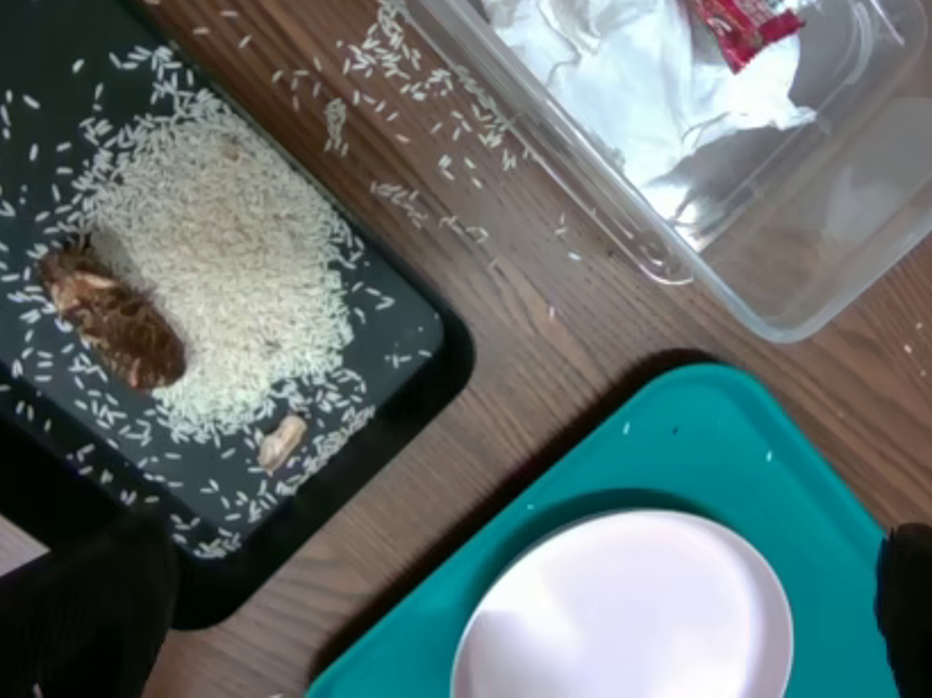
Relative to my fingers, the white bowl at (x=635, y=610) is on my right.
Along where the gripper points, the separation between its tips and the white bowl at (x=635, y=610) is 208 millimetres.
